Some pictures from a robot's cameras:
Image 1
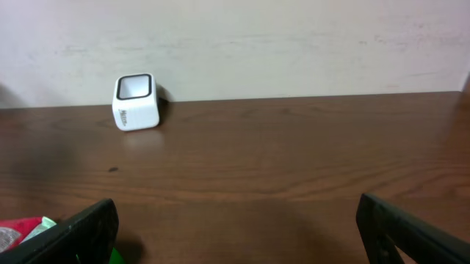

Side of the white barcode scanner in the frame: left.
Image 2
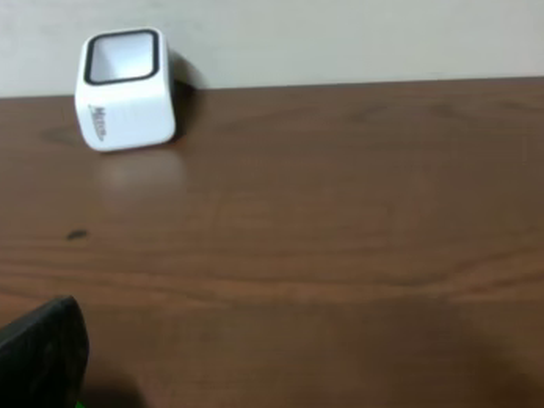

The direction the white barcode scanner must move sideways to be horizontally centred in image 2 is right.
